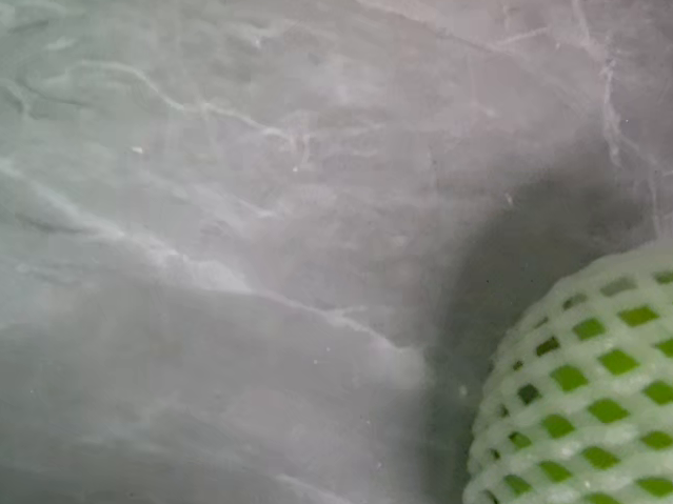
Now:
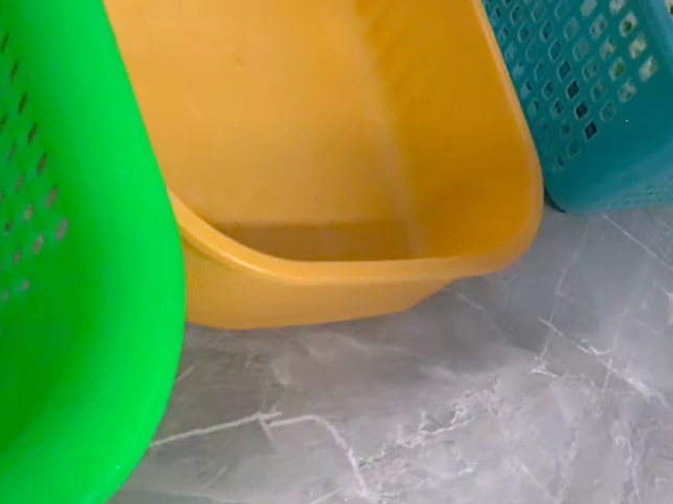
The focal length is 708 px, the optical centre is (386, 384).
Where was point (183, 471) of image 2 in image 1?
out of view
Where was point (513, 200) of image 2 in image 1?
out of view
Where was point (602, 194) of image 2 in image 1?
out of view
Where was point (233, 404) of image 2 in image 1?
out of view
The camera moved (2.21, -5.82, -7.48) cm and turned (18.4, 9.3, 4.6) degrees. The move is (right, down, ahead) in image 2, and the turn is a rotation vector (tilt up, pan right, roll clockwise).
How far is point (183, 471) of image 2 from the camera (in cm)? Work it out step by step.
Match in image 1: out of view, so can't triangulate
Estimated depth ≈ 22.9 cm
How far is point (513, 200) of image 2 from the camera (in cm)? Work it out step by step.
Match in image 1: out of view, so can't triangulate
Estimated depth ≈ 27.7 cm
